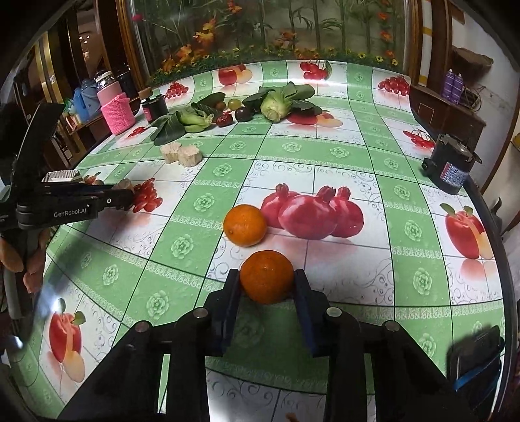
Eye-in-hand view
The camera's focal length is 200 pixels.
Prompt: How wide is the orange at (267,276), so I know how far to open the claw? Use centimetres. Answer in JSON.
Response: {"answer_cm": 3}

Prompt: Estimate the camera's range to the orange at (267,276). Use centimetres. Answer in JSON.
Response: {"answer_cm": 10}

